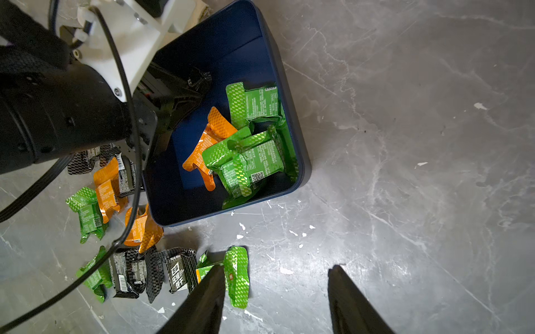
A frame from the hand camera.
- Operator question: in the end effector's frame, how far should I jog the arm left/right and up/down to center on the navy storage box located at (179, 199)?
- Move the gripper 13.0 cm left and 6.6 cm down.
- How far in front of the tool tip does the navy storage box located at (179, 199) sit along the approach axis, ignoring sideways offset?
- Estimated 15.2 cm.
